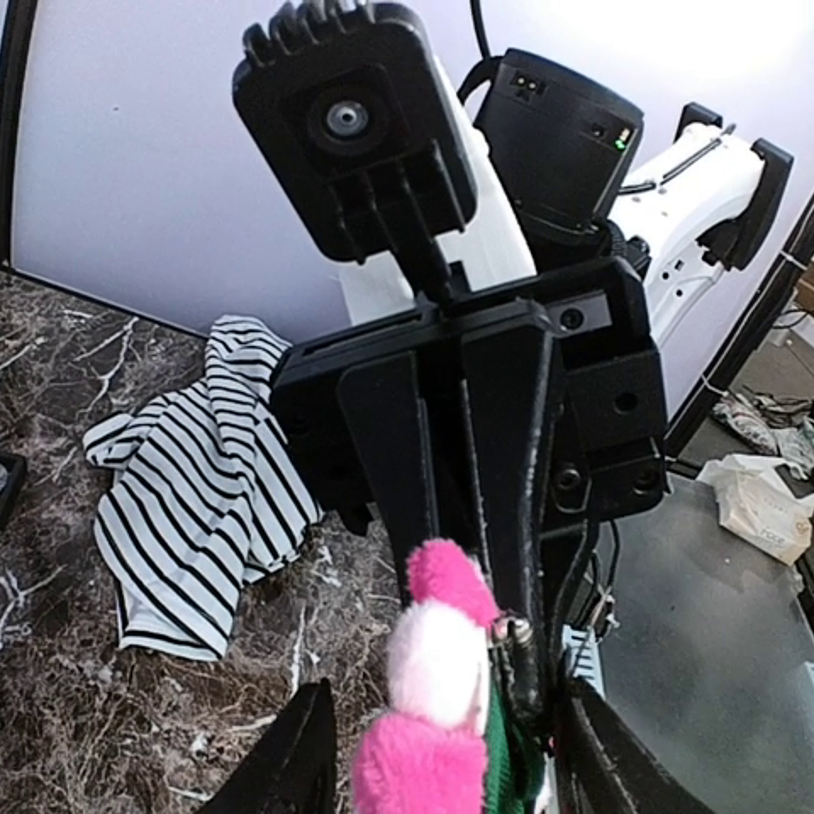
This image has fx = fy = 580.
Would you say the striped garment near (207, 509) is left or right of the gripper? Left.
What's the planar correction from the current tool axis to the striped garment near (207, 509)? Left: 7.0 inches, then down: 6.9 inches.
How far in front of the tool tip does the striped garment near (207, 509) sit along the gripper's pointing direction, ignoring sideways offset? 12.3 inches.
